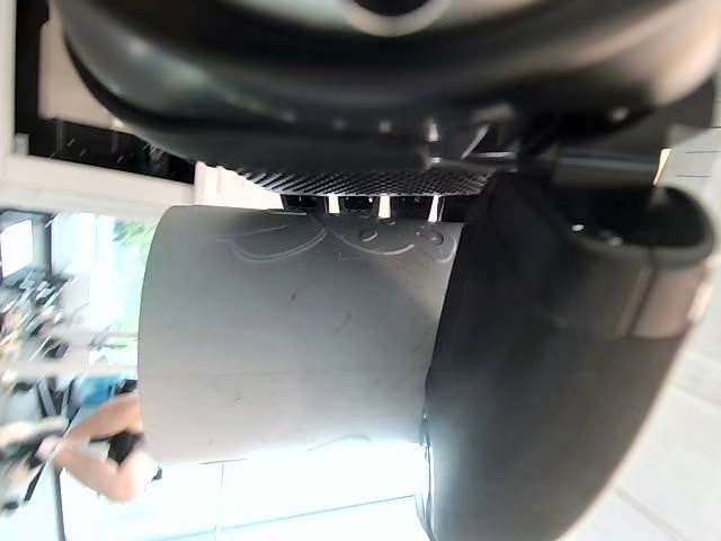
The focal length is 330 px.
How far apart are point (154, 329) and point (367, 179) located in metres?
0.06

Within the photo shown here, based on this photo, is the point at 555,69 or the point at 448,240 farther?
the point at 448,240

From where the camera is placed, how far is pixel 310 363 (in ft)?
0.24

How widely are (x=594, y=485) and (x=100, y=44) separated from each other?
97 mm

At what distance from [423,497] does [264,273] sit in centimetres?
6.1

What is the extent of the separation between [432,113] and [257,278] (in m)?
0.05

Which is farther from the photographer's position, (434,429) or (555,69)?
(434,429)

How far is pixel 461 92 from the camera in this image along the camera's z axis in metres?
0.04

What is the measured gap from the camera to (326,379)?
0.240ft

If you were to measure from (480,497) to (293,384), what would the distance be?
0.04m

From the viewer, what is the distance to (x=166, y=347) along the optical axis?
0.232 feet

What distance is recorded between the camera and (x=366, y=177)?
72 mm

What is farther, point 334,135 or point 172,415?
point 172,415

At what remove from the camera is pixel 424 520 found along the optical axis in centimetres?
7.4

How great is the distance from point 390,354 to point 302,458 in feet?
0.12

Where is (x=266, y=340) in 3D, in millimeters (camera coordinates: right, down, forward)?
(-23, 12, 71)

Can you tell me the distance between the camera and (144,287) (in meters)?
0.07

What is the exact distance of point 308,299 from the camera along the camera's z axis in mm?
74

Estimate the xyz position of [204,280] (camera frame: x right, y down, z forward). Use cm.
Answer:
(-3.7, -0.1, 7.3)

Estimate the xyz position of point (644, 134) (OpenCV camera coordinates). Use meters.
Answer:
(0.035, -0.019, 0.043)

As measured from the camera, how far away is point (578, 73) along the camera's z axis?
0.04 meters
